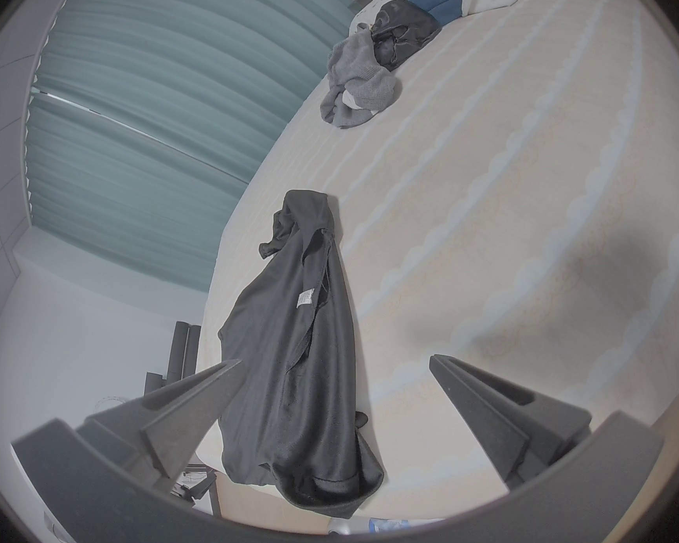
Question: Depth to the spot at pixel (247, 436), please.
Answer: 11.0 inches.

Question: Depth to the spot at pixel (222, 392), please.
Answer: 2.7 inches.

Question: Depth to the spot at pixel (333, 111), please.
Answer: 15.7 inches.

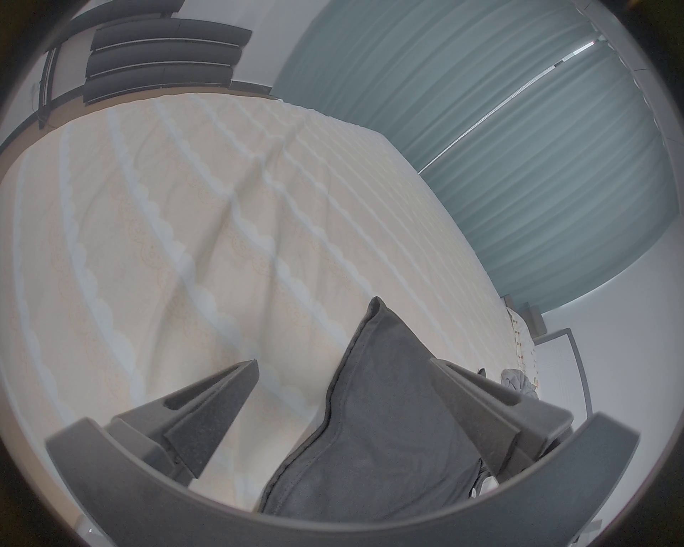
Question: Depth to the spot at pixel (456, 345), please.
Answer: 12.8 inches.

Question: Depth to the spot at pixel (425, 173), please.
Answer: 46.9 inches.

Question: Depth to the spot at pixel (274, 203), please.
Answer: 7.8 inches.

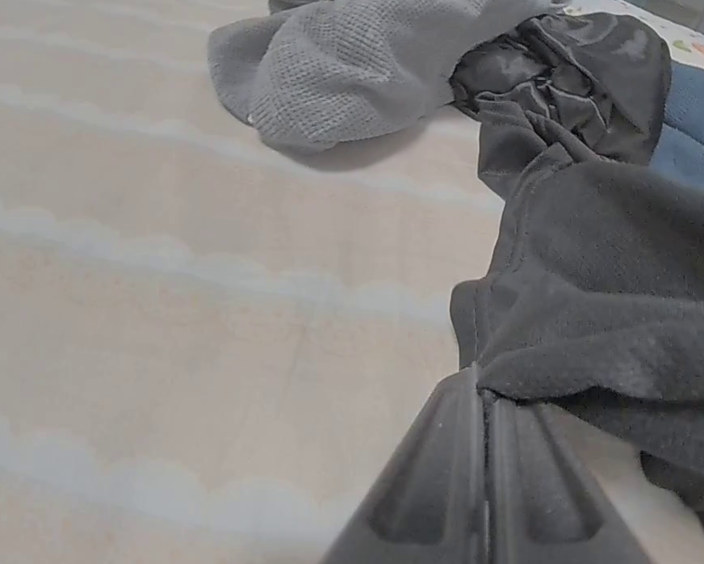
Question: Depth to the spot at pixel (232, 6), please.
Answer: 13.6 inches.

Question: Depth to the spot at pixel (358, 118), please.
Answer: 7.7 inches.

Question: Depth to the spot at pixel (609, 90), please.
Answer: 9.0 inches.

